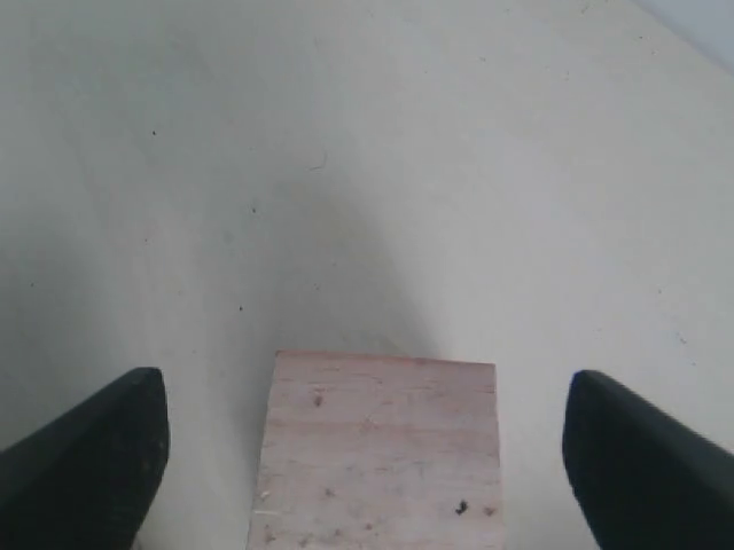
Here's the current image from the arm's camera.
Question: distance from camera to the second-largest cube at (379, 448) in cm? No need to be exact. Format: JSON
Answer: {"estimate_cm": 14}

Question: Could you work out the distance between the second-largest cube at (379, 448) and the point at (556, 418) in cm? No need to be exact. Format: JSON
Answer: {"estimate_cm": 9}

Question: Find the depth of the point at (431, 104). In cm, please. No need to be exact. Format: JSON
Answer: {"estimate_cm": 28}

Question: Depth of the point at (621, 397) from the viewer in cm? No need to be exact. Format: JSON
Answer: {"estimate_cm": 10}

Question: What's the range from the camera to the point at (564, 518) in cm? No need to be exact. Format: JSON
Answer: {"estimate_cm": 19}

